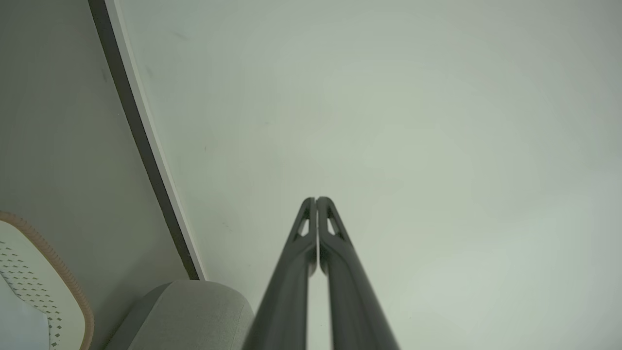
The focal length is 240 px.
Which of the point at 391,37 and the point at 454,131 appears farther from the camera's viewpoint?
the point at 454,131

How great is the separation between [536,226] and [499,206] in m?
0.170

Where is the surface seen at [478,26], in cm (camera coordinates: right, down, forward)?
(35.9, -34.3, 49.3)

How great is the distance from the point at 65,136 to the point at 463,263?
3.851 ft

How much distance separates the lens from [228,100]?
592mm

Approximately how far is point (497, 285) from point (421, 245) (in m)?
0.401

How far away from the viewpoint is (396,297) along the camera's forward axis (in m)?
0.943

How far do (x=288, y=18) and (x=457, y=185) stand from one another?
24.60 inches

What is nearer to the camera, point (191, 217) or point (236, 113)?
point (236, 113)

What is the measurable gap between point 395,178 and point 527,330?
3.570ft

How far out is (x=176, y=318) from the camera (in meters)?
0.584

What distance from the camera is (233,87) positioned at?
22.71 inches

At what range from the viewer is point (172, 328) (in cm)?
56.1

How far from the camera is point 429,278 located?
883 mm

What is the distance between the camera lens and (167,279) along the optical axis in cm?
79.7

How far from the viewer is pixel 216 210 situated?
2.501 feet

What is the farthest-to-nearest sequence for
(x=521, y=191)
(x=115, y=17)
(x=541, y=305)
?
(x=541, y=305) > (x=521, y=191) > (x=115, y=17)

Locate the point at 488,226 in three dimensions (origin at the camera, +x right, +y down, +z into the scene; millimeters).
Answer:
(567, 132, 752)

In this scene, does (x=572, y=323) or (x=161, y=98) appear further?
(x=572, y=323)

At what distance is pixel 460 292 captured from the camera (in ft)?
3.012

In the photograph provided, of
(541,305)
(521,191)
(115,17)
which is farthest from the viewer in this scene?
(541,305)

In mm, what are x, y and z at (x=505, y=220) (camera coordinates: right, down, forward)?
(612, 112, 736)

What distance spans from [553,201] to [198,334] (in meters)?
1.061
